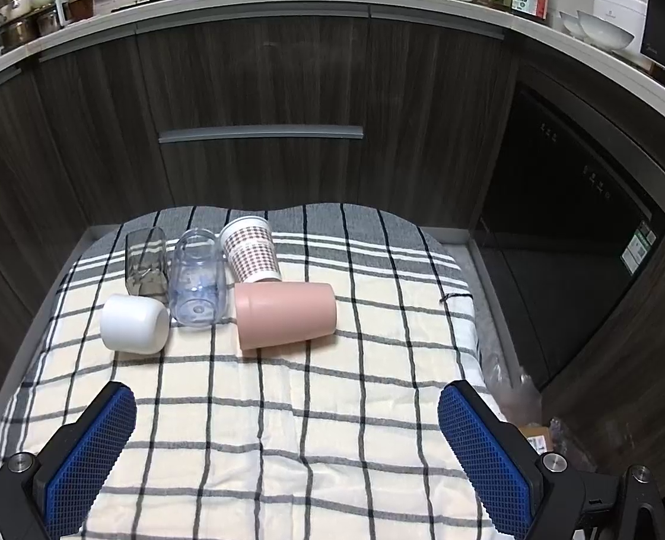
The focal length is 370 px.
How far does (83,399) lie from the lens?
32.6cm

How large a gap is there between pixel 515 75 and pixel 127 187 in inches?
47.52

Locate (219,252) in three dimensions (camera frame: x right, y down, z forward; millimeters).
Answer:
(-159, -25, 498)

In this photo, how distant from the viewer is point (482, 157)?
994 mm

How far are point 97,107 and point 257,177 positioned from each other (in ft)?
1.767

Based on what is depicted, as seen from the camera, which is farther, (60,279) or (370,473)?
(60,279)

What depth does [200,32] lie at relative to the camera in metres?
0.721

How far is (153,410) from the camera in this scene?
1.092 ft

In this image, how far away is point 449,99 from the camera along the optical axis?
87.5 centimetres

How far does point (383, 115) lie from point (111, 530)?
1.011 metres

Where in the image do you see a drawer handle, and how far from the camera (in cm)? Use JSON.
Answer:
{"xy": [260, 133], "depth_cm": 94.2}

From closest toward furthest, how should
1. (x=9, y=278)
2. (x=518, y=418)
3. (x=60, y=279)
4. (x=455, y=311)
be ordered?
(x=455, y=311)
(x=518, y=418)
(x=9, y=278)
(x=60, y=279)

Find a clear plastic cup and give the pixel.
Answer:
[197, 281]

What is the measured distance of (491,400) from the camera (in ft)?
1.207

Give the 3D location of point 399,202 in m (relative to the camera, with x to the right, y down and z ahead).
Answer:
(0.212, -0.211, 1.119)

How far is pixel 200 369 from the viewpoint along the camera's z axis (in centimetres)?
37.5

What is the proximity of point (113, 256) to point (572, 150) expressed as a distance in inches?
34.43

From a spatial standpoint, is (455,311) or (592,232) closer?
(455,311)

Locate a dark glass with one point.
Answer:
(147, 263)

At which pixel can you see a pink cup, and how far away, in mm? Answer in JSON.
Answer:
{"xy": [285, 316], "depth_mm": 369}

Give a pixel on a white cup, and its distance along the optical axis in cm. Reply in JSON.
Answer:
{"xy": [133, 324], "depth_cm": 34.4}

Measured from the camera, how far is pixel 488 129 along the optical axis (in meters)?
0.930

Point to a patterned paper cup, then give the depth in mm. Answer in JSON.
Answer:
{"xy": [250, 252], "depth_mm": 428}
